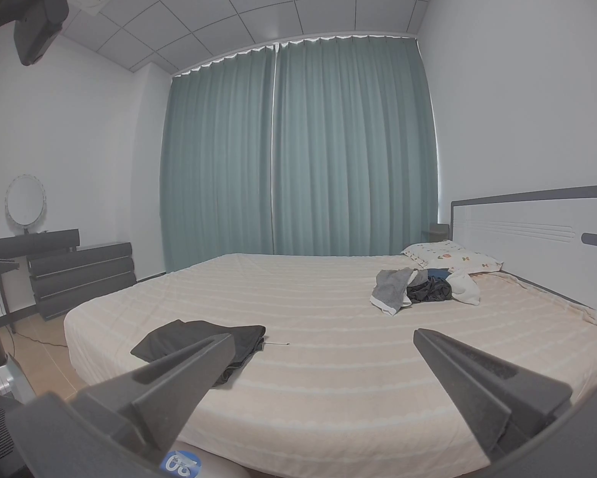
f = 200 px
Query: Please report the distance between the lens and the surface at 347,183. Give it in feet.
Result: 6.1 ft.
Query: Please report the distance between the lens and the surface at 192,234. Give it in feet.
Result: 7.6 ft.
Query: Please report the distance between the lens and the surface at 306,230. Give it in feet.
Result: 6.6 ft.
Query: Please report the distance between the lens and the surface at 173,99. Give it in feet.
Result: 7.2 ft.
